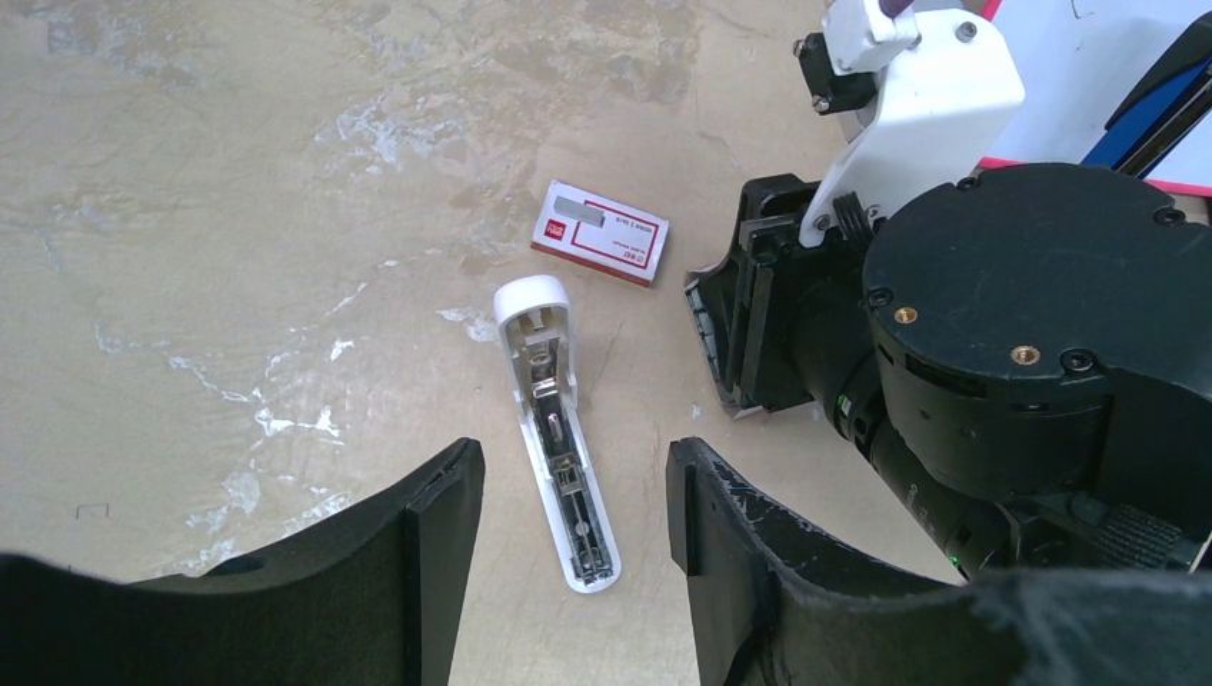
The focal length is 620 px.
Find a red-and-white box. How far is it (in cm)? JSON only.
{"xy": [595, 232], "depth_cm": 33.0}
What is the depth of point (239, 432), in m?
0.302
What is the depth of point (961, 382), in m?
0.115
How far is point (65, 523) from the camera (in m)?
0.284
